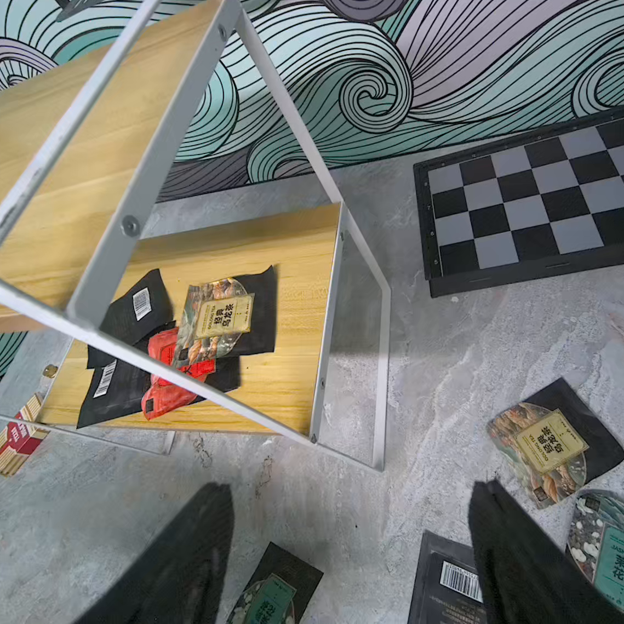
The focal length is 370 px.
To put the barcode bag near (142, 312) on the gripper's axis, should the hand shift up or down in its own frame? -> Down.
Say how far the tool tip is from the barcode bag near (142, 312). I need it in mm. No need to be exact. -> 329 mm.
